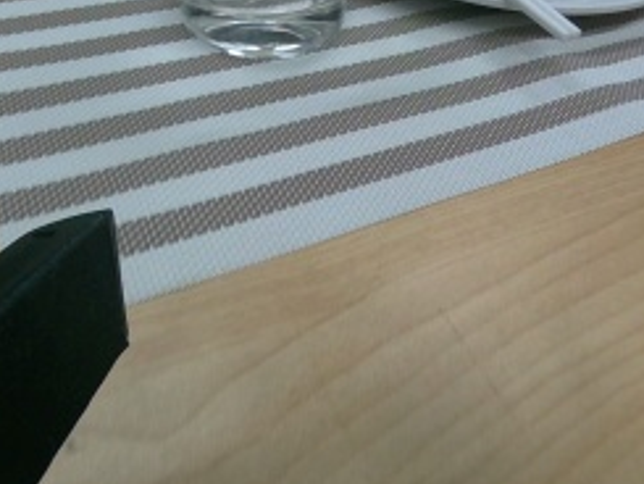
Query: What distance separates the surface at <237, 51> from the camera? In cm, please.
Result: 20.6 centimeters
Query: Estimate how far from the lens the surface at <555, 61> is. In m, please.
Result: 0.221 meters
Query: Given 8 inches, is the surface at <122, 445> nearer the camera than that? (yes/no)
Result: yes
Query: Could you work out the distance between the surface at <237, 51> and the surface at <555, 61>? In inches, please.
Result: 4.9 inches
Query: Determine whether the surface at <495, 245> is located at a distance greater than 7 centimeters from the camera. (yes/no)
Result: yes
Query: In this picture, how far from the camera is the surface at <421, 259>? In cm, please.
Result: 16.0 centimeters
